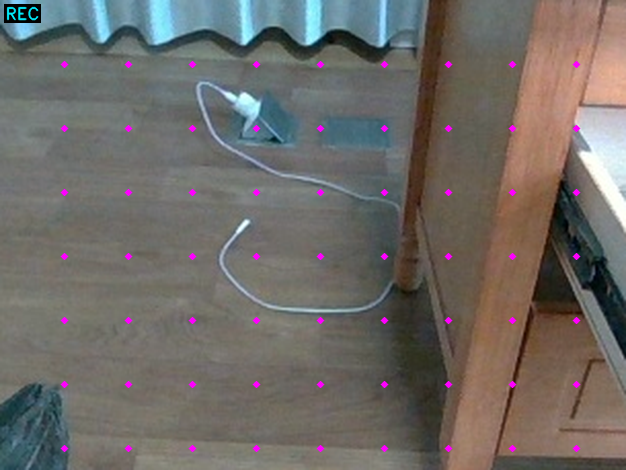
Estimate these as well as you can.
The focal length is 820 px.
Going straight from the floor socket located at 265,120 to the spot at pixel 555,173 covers 0.94m.
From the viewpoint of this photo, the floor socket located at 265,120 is 1.39m away.
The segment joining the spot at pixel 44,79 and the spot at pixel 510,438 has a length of 1.21m.
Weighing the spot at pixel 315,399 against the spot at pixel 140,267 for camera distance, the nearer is the spot at pixel 315,399.
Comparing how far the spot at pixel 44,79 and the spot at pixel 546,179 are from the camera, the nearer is the spot at pixel 546,179.
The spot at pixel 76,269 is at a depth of 1.04m.
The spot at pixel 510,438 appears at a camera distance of 0.64m.
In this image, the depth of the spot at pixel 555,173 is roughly 0.50m.
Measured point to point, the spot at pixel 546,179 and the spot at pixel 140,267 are 0.66m apart.
